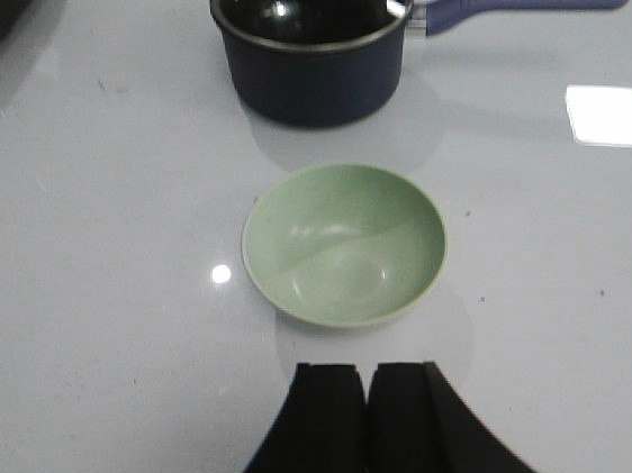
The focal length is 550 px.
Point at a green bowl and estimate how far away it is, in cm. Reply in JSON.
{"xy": [343, 240], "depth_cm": 42.3}
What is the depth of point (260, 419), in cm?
35.7
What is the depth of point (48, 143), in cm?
48.7
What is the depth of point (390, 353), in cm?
38.3
